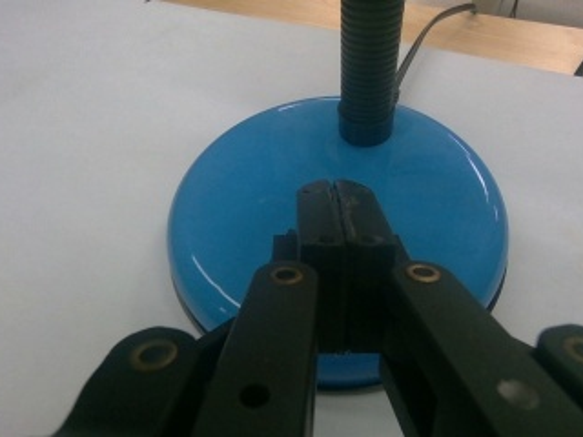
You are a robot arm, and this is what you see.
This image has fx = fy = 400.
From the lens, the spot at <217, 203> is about 0.162 metres away.
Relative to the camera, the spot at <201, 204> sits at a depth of 0.163 metres.
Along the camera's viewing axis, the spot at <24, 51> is 0.307 metres out.
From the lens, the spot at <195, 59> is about 0.277 metres away.
